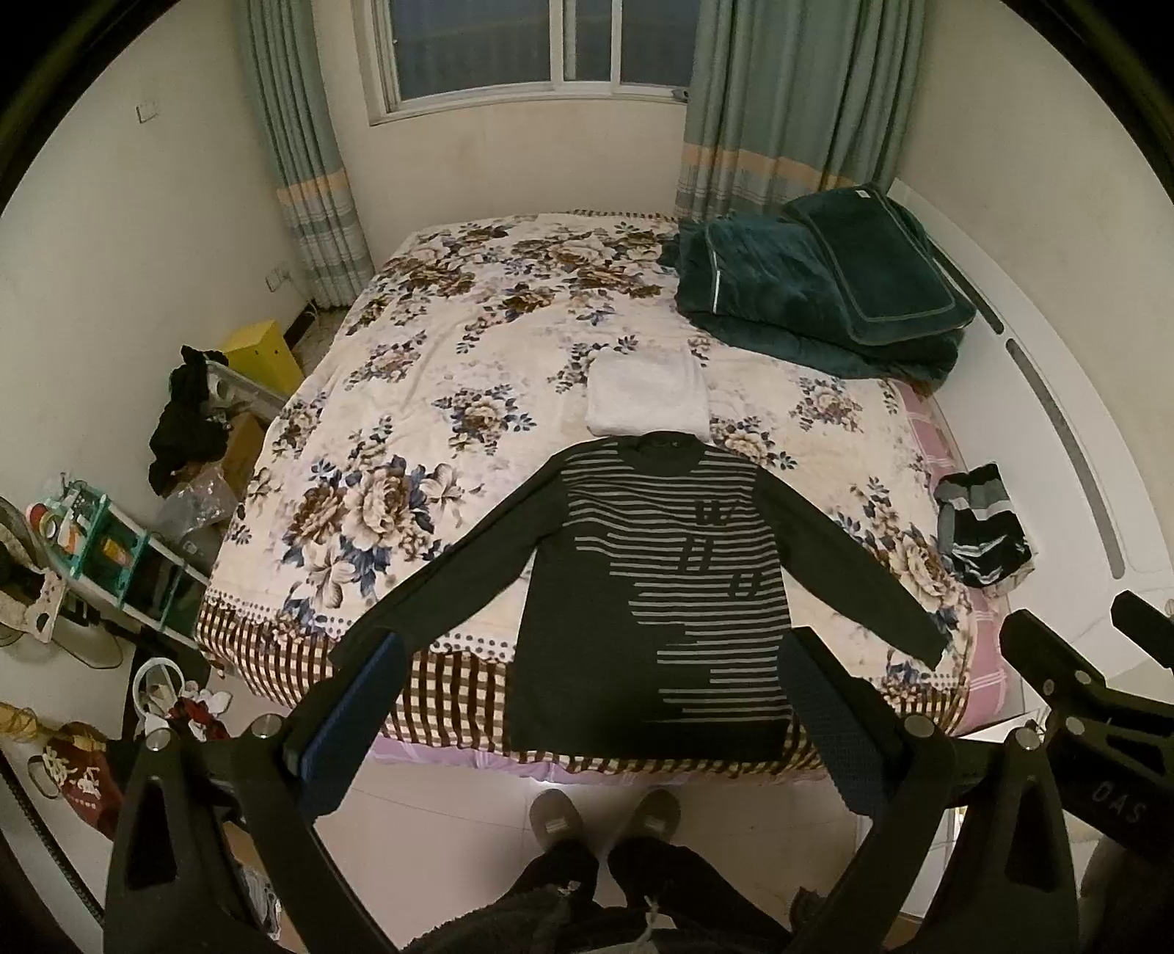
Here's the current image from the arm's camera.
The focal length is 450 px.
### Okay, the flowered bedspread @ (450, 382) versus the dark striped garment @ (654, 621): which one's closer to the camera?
The dark striped garment

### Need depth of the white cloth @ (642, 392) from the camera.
929 mm

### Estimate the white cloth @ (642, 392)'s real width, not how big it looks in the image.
255 mm

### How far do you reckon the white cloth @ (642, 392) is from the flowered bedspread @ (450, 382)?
440 mm

